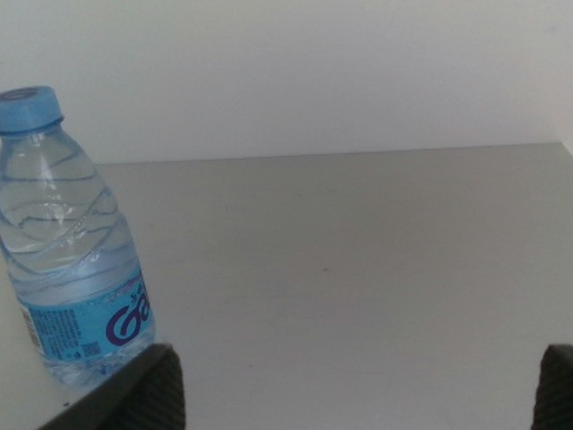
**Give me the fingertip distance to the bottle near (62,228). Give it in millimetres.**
approximately 231 millimeters

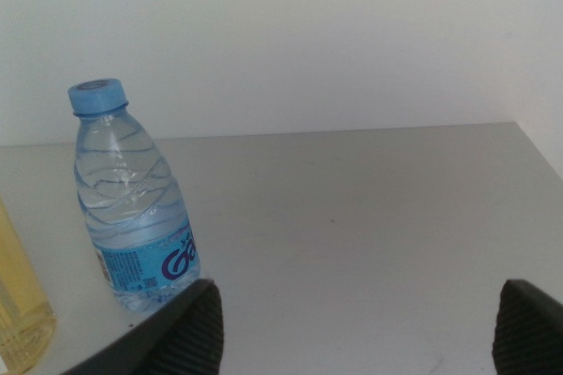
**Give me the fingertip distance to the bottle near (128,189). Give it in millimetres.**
approximately 232 millimeters

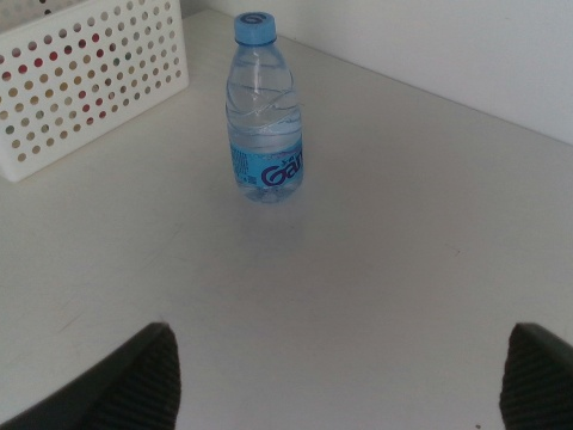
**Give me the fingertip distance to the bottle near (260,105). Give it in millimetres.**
approximately 345 millimeters

